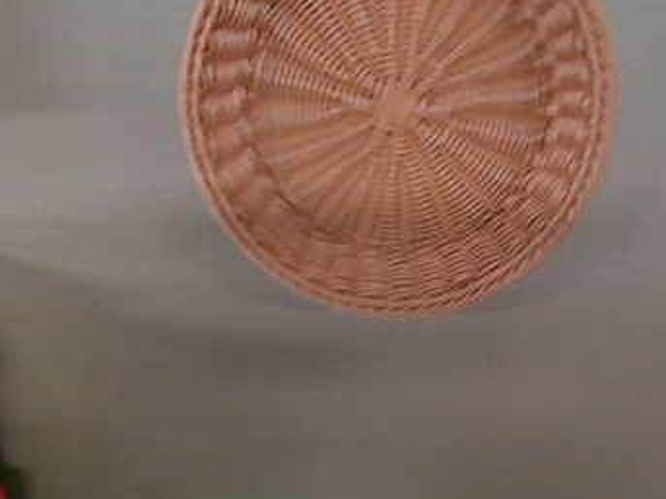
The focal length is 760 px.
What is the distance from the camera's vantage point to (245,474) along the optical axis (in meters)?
0.672

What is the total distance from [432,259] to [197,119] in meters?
0.199

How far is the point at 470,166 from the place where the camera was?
563mm

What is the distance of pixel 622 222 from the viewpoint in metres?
0.579

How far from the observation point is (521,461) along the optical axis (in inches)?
25.32

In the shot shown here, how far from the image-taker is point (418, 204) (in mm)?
576

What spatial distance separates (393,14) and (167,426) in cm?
39.1

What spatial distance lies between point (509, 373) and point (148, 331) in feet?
1.007

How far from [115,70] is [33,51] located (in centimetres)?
6.1

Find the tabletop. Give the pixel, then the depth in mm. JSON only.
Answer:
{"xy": [393, 439], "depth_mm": 649}

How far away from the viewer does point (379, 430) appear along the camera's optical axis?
0.647 meters

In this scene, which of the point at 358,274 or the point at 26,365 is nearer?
the point at 358,274

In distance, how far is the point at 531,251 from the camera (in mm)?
536

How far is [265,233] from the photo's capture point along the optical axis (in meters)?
0.565

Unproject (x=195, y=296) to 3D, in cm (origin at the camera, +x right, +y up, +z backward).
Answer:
(-11.3, -4.0, -62.9)

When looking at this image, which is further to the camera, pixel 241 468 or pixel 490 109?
pixel 241 468

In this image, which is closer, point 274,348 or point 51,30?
point 51,30

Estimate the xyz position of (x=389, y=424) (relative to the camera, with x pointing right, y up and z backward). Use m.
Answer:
(0.049, -0.153, -0.645)
